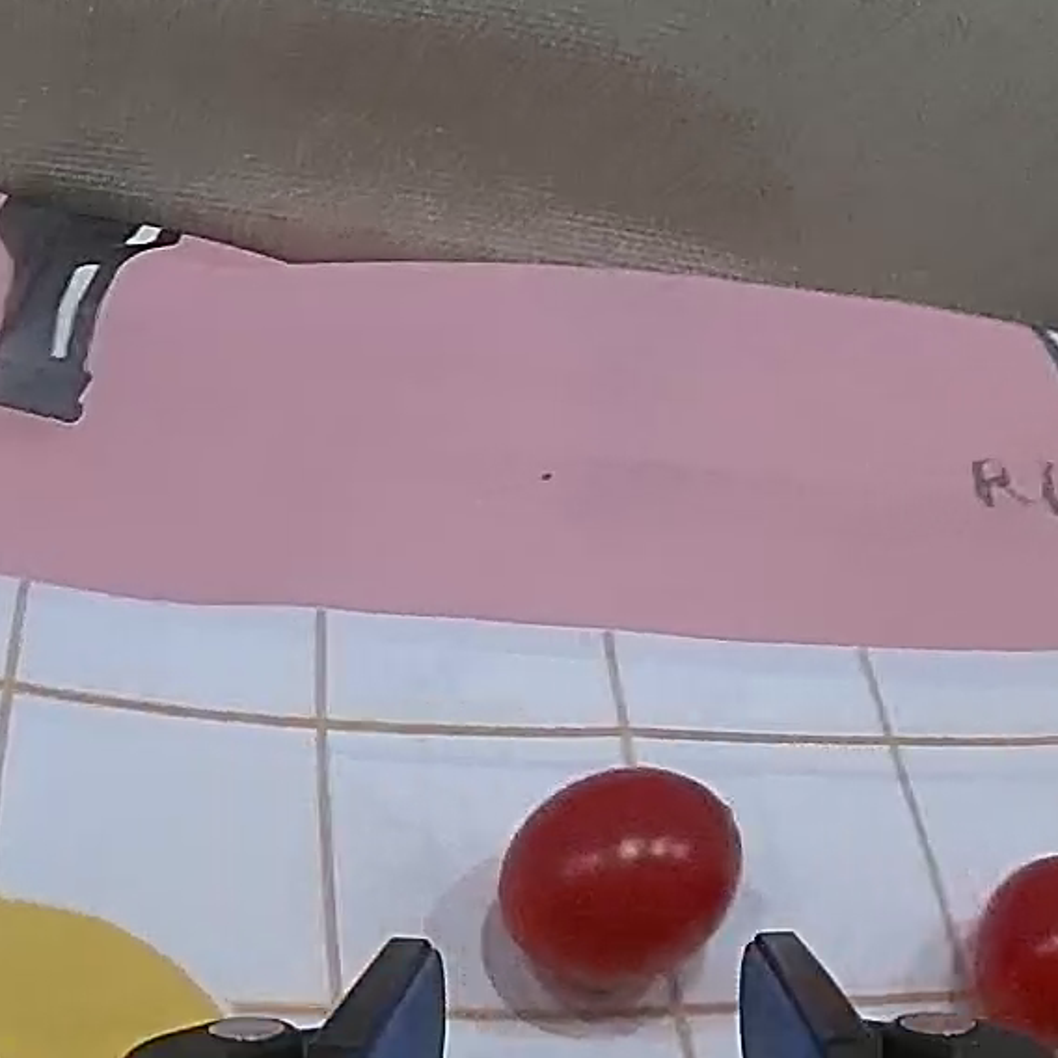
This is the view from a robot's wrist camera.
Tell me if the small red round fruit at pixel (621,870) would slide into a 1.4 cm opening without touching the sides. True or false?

False

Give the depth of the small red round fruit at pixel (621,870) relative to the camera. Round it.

7 in

